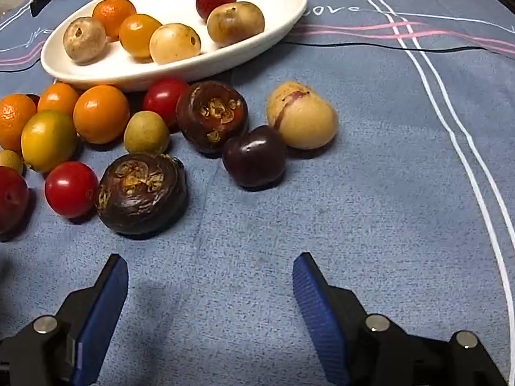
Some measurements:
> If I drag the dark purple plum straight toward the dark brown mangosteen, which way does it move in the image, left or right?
left
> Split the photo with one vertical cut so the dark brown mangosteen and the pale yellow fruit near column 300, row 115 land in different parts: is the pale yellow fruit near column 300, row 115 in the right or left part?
right
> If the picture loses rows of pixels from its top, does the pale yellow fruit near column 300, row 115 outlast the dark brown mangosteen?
no
